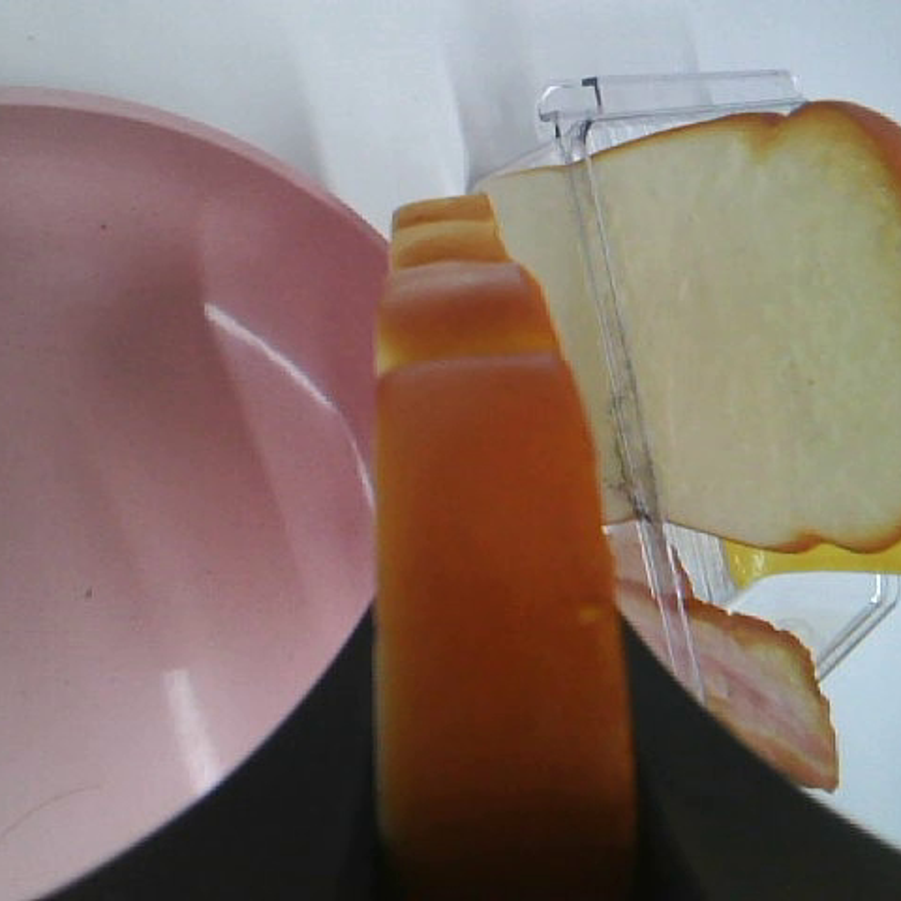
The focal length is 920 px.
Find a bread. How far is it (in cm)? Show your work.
Pixel: (793, 271)
Edges: (701, 123), (816, 542)
Apparent span = √((816 - 701)² + (542 - 123)²) = 434 px
True span ≈ 9.8 cm
Depth = focal length · true span / apparent span = 920 · 9.8 / 434 = 20.8 cm
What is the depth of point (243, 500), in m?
0.214
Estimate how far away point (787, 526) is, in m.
0.217
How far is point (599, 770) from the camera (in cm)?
6.8
